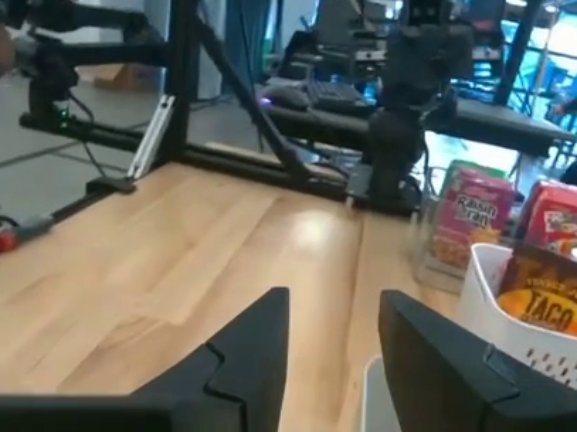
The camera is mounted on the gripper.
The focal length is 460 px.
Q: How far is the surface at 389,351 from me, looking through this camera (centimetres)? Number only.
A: 9.6
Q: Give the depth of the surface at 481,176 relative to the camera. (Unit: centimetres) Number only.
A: 53.2
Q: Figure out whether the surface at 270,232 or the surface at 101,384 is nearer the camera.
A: surface at 101,384
